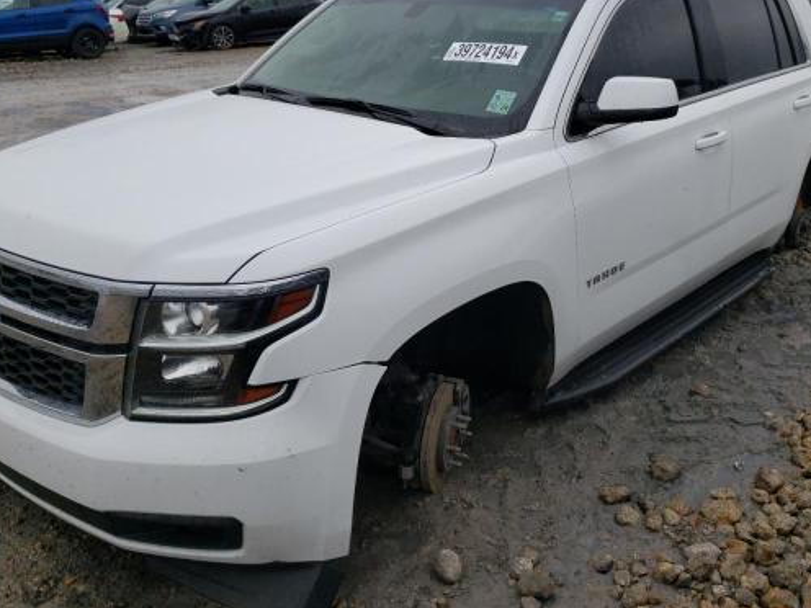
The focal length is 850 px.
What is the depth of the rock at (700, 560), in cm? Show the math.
Edges: (683, 553), (721, 553)
Physical size ≈ 11.6 cm
Size in pixels = 721 - 683 = 38 px
Distance = focal length · physical size / size in pixels = 850 · 11.6 / 38 = 259.5 cm
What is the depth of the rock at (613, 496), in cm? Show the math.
Edges: (598, 498), (631, 491)
Physical size ≈ 11.6 cm
Size in pixels = √((631 - 598)² + (498 - 491)²) = 34 px
Distance = focal length · physical size / size in pixels = 850 · 11.6 / 34 = 290.0 cm
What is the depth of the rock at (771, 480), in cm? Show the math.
Edges: (754, 480), (785, 481)
Physical size ≈ 11.1 cm
Size in pixels = √((785 - 754)² + (481 - 480)²) = 31 px
Distance = focal length · physical size / size in pixels = 850 · 11.1 / 31 = 304.4 cm
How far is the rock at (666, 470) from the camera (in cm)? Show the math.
Edges: (647, 468), (681, 468)
Physical size ≈ 12.3 cm
Size in pixels = 681 - 647 = 34 px
Distance = focal length · physical size / size in pixels = 850 · 12.3 / 34 = 307.5 cm
